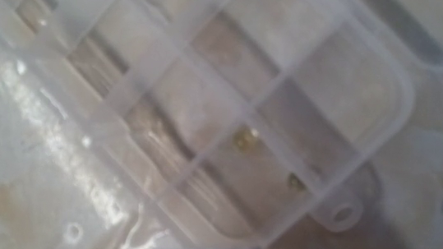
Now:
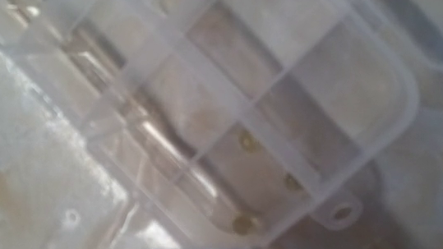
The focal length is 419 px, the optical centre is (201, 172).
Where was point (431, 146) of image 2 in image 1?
[428, 166]
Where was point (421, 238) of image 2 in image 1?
out of view
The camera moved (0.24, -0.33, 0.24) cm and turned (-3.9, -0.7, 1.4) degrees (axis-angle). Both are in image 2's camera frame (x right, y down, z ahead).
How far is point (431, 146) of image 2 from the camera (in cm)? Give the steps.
Match in image 1: (428, 166)
Lens distortion: too large to triangulate
Depth by eye ≈ 9.7 cm
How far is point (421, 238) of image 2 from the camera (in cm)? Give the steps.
Match in image 1: out of view, so can't triangulate
Depth by eye ≈ 10.3 cm
